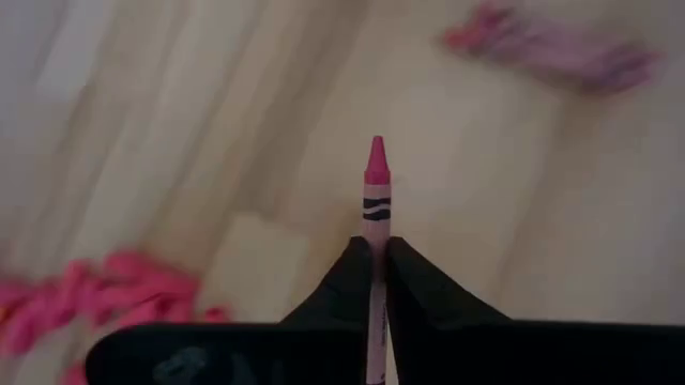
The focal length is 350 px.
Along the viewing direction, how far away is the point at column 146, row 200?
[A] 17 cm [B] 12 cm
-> A
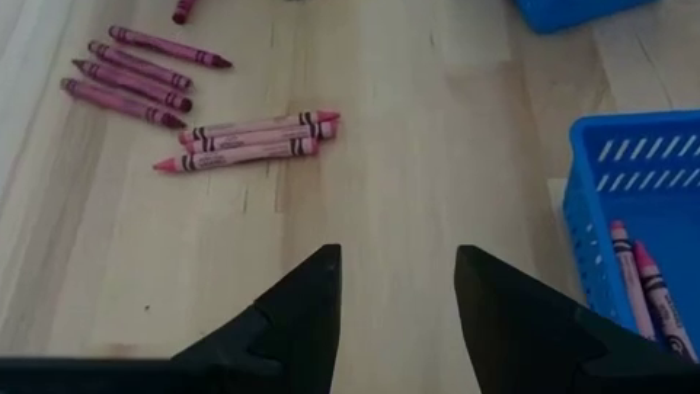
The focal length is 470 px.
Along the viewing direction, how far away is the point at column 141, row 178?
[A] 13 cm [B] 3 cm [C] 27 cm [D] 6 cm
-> C
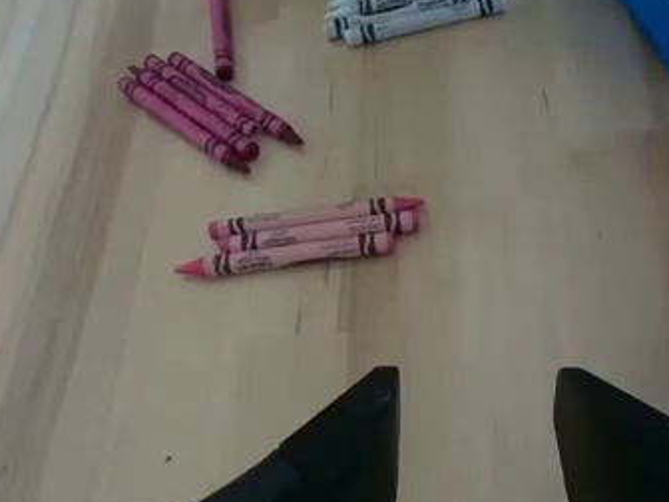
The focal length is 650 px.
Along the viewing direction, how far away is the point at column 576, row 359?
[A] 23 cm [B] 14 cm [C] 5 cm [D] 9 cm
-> A
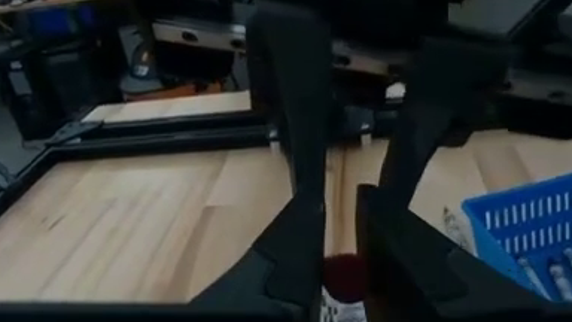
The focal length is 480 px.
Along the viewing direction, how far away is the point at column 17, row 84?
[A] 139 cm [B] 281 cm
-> B
